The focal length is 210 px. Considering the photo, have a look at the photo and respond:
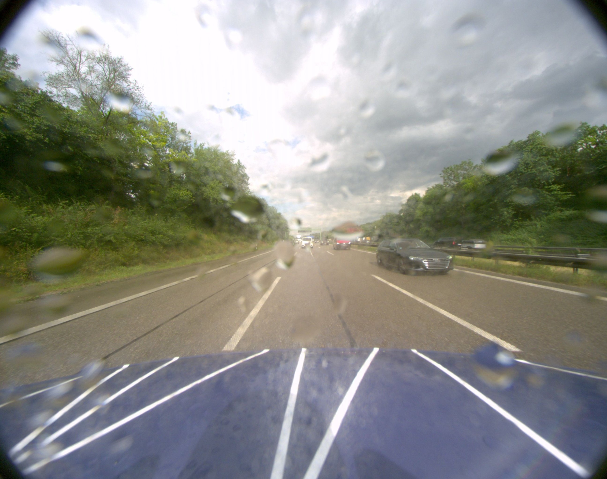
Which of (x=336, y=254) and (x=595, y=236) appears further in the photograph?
(x=595, y=236)

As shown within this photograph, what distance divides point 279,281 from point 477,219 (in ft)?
185

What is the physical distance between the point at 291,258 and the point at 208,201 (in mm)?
20423

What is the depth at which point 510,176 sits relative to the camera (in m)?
33.3

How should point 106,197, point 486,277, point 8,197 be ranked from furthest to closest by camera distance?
point 106,197 > point 8,197 > point 486,277

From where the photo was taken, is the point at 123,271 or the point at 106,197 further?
the point at 106,197

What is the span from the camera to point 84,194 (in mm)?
16243

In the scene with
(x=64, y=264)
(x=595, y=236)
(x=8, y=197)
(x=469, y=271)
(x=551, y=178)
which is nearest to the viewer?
(x=469, y=271)

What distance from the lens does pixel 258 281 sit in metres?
8.90

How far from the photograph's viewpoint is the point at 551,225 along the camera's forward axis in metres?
30.3

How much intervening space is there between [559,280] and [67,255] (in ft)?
64.2

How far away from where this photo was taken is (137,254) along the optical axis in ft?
45.0

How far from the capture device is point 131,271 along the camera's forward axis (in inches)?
513

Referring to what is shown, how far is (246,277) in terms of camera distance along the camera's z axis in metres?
9.85

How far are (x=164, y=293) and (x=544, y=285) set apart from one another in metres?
12.0

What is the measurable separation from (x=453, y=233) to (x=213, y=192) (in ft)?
169

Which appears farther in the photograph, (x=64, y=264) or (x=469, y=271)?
(x=64, y=264)

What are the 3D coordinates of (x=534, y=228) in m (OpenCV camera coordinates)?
(35.04, -2.03, 32.55)

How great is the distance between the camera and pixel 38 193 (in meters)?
12.9

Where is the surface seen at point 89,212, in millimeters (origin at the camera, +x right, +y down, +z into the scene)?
(-12947, -1768, 12818)

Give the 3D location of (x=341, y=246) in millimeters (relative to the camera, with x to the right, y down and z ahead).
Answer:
(5063, 590, 29065)

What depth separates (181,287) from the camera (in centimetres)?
795

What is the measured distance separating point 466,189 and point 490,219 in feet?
37.3
